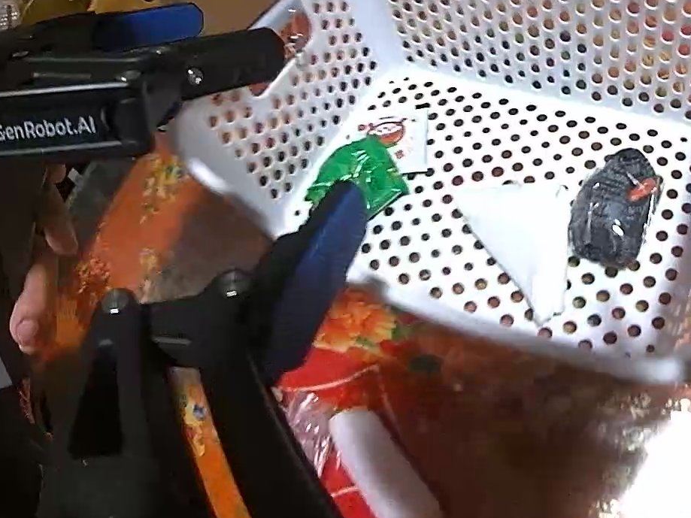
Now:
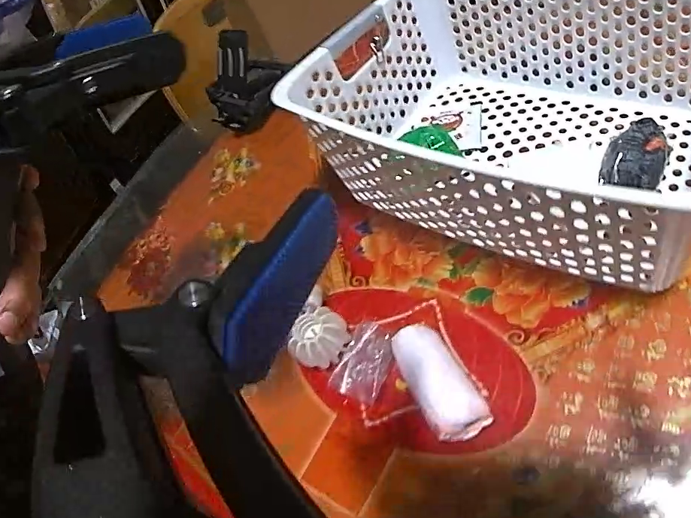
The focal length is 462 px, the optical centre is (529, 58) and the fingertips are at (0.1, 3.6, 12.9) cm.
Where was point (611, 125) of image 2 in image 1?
[587, 144]
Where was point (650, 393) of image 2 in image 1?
[621, 486]
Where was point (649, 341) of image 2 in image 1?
[623, 429]
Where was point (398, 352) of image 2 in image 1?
[336, 437]
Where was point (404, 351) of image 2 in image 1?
[342, 439]
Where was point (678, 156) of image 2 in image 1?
[669, 190]
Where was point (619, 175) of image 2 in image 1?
[593, 234]
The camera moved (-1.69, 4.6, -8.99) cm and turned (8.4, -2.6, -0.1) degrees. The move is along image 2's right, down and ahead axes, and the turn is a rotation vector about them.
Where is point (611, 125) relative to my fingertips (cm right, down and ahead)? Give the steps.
Match in image 1: (587, 144)
Lens distortion: small
Corrected for the turn = (587, 144) rotated by (-8.4, 2.6, 0.1) degrees = (611, 218)
Parallax in y = 218 - 125 = 93 px
Pixels from centre = 218 - 58 = 160 px
Depth = (focal length * move down - pixels from centre * move ahead) / parallax = (462 * 4.6 - 160 * (-8.99)) / 93 = (2125.2 - (-1438.4)) / 93 = 3563.6 / 93 = 38.3 cm
Right of the camera ~ 7.0 cm
Down from the camera ~ 5.7 cm
From the fingertips = (right, down, depth) - fingertips = (7.0, 5.7, 38.3) - (0.1, 3.6, 12.9) = (6.9, 2.1, 25.4) cm
Would the fingertips close on that exact spot? no
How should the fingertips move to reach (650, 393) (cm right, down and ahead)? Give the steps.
Match in image 1: (621, 486)
Lens distortion: too large to triangulate
Depth ~ 21.0 cm
Right of the camera ~ 7.0 cm
Down from the camera ~ 19.5 cm
From the fingertips = (right, down, depth) - fingertips = (7.0, 19.5, 21.0) - (0.1, 3.6, 12.9) = (6.9, 15.9, 8.1) cm
Would the fingertips close on that exact spot? no
